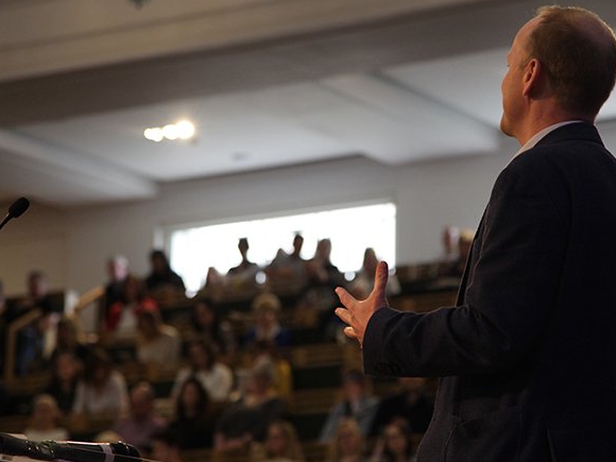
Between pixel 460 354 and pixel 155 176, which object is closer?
pixel 460 354

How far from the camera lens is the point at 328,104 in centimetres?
1324

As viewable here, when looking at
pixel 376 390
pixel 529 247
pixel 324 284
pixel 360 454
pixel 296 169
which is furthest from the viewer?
pixel 296 169

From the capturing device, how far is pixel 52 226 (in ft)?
56.8

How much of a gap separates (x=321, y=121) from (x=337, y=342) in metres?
3.21

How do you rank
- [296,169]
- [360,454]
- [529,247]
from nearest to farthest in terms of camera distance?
[529,247] → [360,454] → [296,169]

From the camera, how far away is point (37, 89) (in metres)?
10.4

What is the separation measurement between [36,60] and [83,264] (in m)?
7.29

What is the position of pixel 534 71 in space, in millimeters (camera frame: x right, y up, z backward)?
(370, 260, -2230)

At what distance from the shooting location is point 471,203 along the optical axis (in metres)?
14.9

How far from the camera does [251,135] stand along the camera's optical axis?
48.2 feet

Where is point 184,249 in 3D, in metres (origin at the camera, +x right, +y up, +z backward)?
(-1.52, -0.22, -16.86)

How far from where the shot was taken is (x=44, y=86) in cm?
1035

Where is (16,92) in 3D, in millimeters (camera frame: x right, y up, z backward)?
(-2217, 1050, -10493)

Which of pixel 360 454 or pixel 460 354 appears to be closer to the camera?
pixel 460 354

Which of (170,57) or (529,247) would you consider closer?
(529,247)

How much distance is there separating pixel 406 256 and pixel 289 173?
1808 millimetres

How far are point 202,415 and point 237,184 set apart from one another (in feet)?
21.6

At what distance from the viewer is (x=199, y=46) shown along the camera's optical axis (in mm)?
9490

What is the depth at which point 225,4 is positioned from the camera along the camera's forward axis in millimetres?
9446

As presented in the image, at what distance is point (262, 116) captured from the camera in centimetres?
1391

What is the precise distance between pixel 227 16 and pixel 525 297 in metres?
7.59

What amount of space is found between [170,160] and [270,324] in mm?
4729
